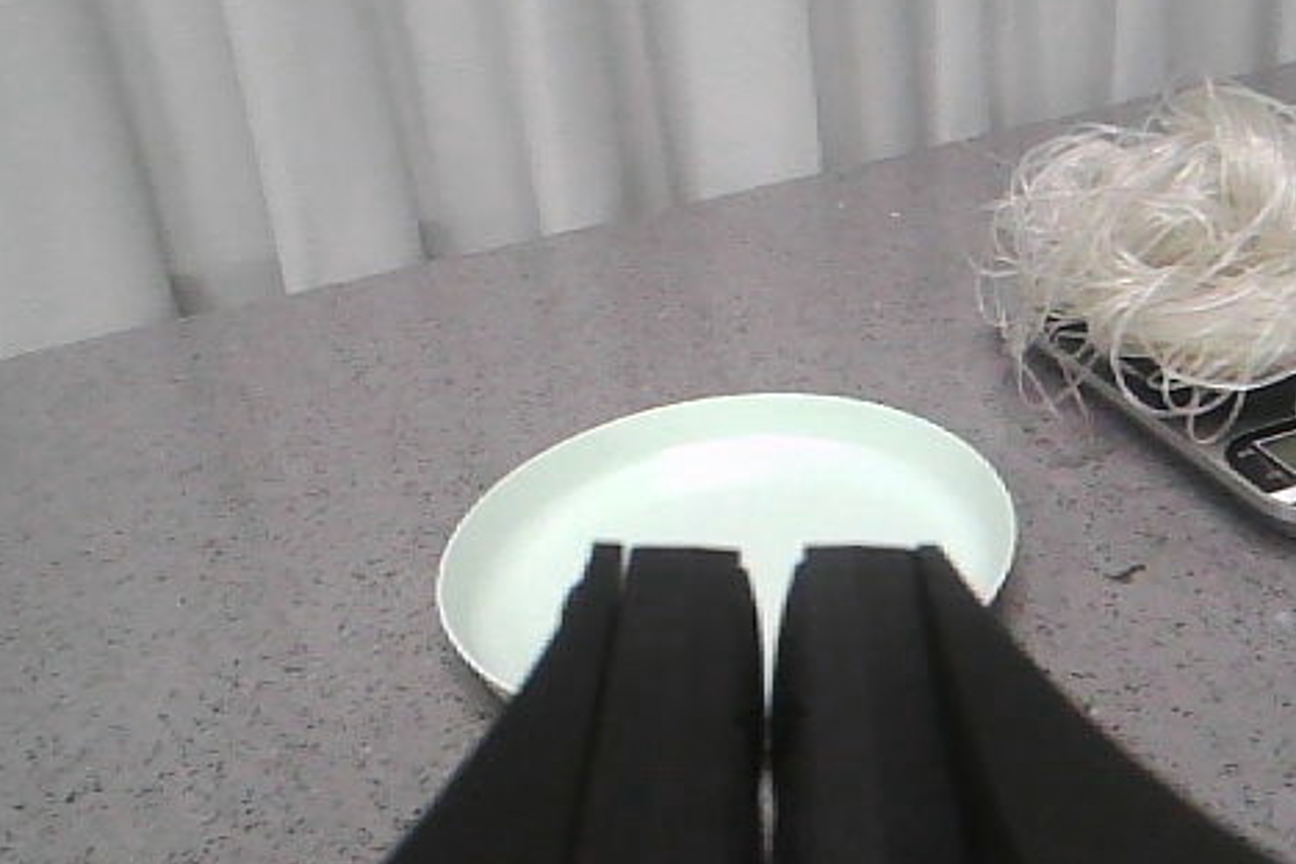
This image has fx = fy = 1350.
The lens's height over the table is 0.256 m.
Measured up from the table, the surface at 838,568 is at 0.193 m.
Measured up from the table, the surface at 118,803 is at 0.000 m.
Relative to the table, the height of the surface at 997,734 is 0.198 m.
